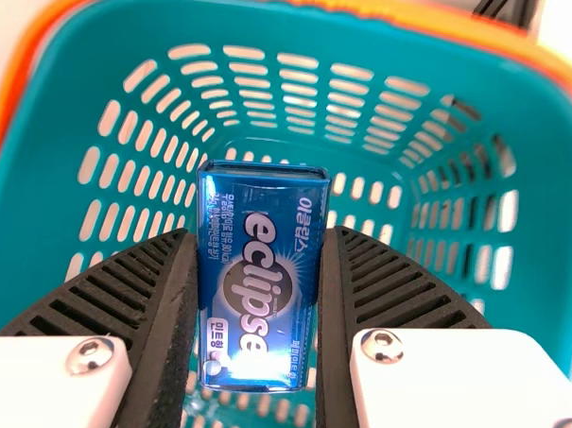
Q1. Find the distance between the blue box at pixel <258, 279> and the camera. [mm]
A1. 115 mm

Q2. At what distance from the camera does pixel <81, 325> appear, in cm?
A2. 8.1 cm

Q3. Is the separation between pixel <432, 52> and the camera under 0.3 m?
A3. yes

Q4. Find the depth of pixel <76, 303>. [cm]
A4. 8.4 cm

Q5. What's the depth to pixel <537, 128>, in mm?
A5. 173 mm

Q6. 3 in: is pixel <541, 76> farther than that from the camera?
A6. yes

